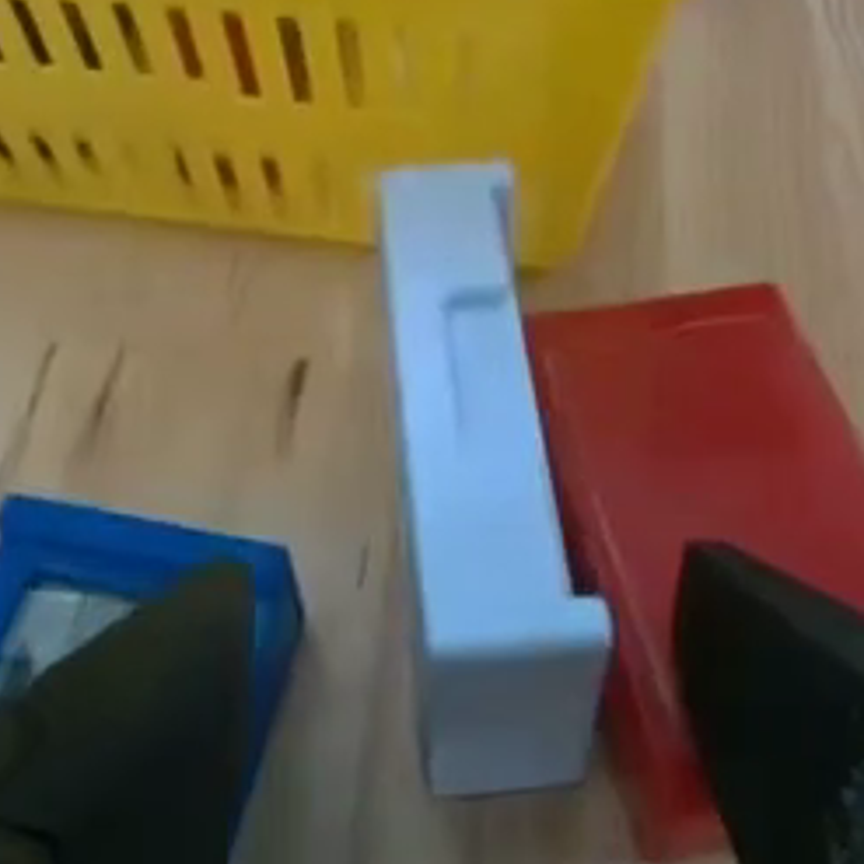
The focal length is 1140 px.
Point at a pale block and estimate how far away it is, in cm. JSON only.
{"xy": [480, 466], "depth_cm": 10.5}
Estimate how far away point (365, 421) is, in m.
0.152
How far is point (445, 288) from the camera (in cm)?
11.9
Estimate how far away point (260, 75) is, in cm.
14.0
